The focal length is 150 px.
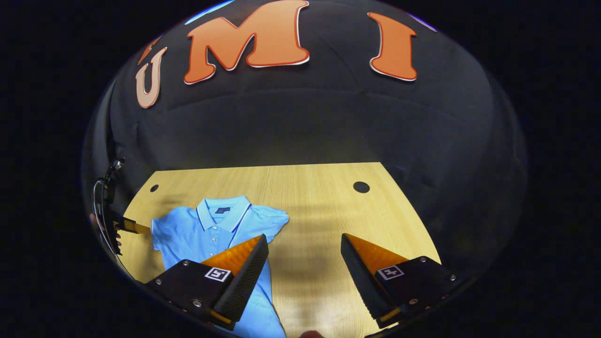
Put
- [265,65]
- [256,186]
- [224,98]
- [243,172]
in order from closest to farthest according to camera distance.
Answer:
[265,65] → [224,98] → [256,186] → [243,172]

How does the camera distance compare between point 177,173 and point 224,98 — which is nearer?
point 224,98

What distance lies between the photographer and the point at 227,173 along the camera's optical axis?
498 millimetres

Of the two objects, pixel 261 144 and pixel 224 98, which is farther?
pixel 261 144

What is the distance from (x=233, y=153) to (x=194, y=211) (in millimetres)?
257

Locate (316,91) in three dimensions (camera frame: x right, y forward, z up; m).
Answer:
(0.037, 0.330, 0.232)

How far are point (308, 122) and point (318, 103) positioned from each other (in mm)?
66

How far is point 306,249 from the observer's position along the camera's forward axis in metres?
0.271

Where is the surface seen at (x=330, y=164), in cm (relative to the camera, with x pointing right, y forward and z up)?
(10.1, 52.0, 3.5)

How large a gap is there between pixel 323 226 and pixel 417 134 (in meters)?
0.460

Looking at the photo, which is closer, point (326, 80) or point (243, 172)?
point (326, 80)

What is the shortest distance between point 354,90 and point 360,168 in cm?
29.2

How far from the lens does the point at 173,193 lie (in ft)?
1.339

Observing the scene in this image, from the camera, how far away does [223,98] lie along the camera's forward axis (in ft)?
1.076

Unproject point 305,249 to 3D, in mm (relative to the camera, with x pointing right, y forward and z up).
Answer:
(9, 272, -177)

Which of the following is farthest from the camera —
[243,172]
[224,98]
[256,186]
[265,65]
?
[243,172]

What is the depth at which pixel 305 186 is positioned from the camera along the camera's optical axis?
43.6cm

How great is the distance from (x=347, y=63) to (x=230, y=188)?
1.711 feet

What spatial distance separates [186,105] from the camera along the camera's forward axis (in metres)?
0.322

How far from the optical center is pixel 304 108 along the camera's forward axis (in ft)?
1.206

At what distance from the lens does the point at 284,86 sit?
1.046 feet

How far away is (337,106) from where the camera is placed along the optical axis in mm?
360

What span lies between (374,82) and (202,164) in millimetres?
669
